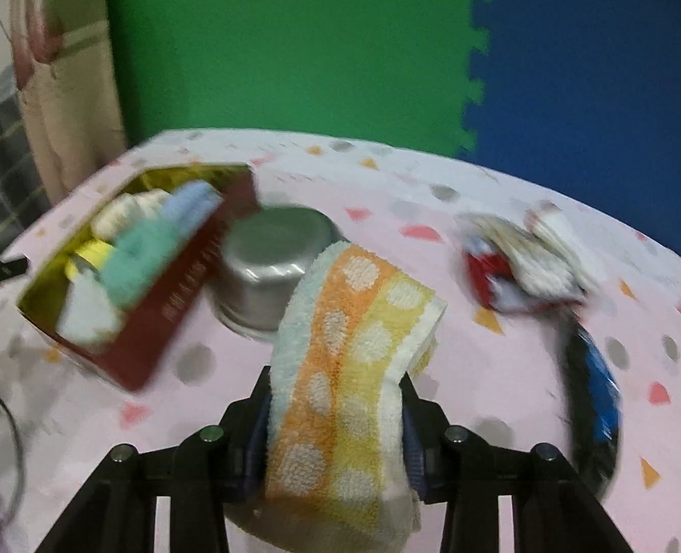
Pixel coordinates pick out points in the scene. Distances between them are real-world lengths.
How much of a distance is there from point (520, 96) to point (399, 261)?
0.287 meters

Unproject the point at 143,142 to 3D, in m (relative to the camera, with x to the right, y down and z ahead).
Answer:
(-0.528, -0.371, 0.667)

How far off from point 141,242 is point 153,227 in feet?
0.053

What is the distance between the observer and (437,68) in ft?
1.090

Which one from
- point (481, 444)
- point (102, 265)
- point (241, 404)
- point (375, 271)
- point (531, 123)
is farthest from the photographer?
point (531, 123)

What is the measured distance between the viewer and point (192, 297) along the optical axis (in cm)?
22.9

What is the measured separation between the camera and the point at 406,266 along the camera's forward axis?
25.6 cm

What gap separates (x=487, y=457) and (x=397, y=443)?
1.31 inches

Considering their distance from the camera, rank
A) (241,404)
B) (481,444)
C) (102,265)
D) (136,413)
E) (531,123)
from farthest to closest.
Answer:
(531,123) > (102,265) > (136,413) > (241,404) > (481,444)

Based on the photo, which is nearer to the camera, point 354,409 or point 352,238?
point 354,409

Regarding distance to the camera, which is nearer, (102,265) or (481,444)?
(481,444)

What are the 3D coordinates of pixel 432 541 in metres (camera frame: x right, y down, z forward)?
(0.050, 0.139, 0.115)

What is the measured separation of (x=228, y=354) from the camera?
7.99 inches

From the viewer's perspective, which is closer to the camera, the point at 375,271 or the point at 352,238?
the point at 375,271

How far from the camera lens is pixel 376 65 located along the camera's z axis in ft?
1.189

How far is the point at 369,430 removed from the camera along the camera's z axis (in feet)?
0.302

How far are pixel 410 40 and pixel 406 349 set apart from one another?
0.402 metres

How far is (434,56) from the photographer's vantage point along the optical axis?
1.054 ft

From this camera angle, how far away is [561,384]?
173mm

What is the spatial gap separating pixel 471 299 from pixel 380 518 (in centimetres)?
18.9

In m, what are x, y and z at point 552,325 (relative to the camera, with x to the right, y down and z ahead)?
(0.171, 0.038, 0.207)

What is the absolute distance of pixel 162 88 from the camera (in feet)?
1.736

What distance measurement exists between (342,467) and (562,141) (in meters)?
0.438
